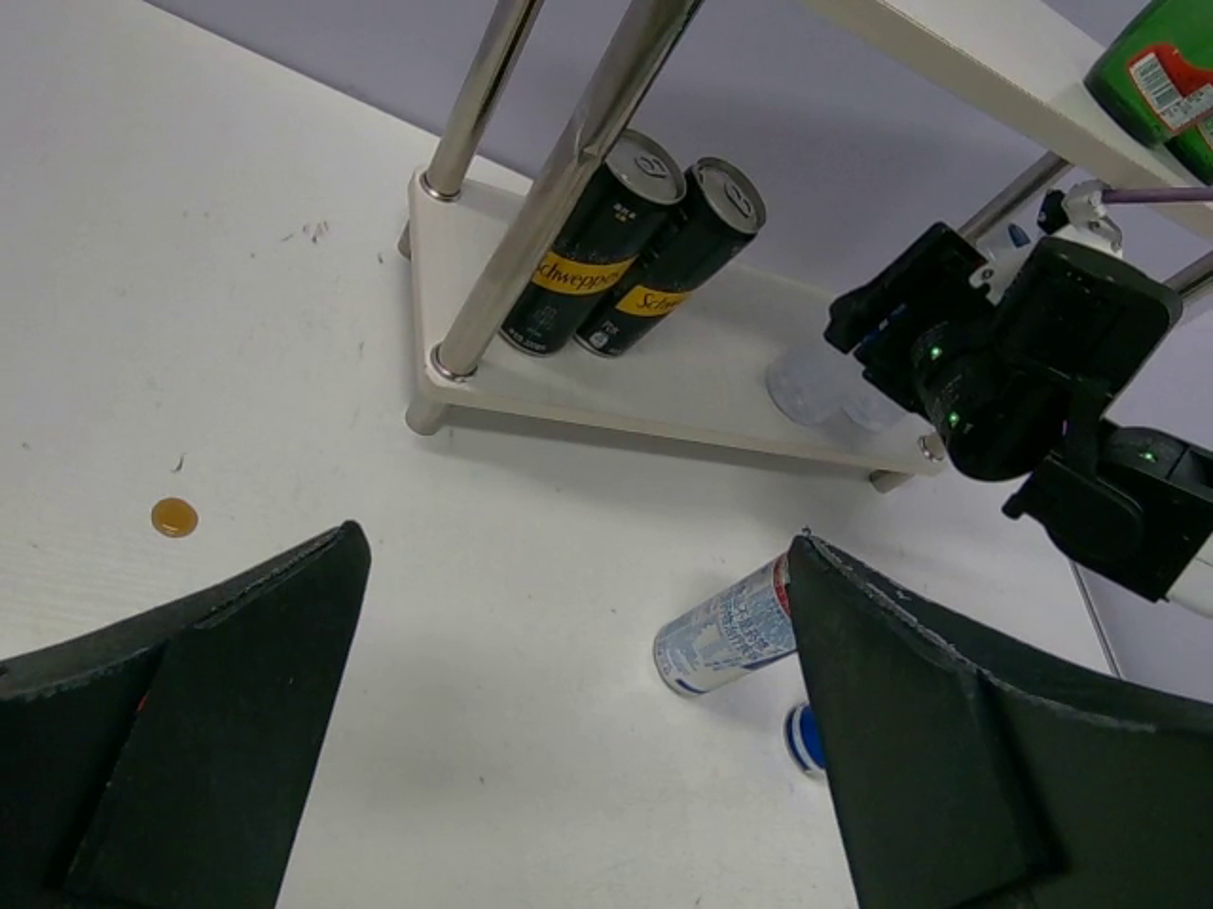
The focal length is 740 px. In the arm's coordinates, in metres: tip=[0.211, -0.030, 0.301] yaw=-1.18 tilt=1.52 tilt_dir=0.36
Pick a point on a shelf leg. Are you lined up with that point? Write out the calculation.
Shelf leg: at (647, 36)
Spot straight below the gripper: (296, 805)
Offset right in the picture ≈ 0.019 m
Offset up in the picture ≈ 0.227 m
Picture right, in the arm's axes = (cos(yaw), sin(yaw)) = (cos(-1.18), sin(-1.18)) = (0.381, -0.925)
Picture up, in the arm's axes = (-sin(yaw), cos(yaw)) = (0.925, 0.381)
Move = offset right × picture right + offset up × picture up = 0.019 × (0.381, -0.925) + 0.227 × (0.925, 0.381) = (0.217, 0.069) m
New position = tip + move = (0.211, -0.030) + (0.217, 0.069) = (0.428, 0.039) m
Length of the move = √(0.217² + 0.069²) = 0.228 m
Lined up (within 0.02 m)? 0.228 ≥ 0.02, so no
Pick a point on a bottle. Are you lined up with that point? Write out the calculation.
Bottle: at (1151, 80)
Spot straight below the gripper: (296, 805)
Offset right in the picture ≈ 0.286 m
Offset up in the picture ≈ 0.320 m
Picture right, in the arm's axes = (cos(yaw), sin(yaw)) = (cos(-1.18), sin(-1.18)) = (0.381, -0.925)
Picture up, in the arm's axes = (-sin(yaw), cos(yaw)) = (0.925, 0.381)
Move = offset right × picture right + offset up × picture up = 0.286 × (0.381, -0.925) + 0.320 × (0.925, 0.381) = (0.405, -0.143) m
New position = tip + move = (0.211, -0.030) + (0.405, -0.143) = (0.616, -0.173) m
Length of the move = √(0.405² + (-0.143)²) = 0.430 m
Lined up (within 0.02 m)? 0.430 ≥ 0.02, so no
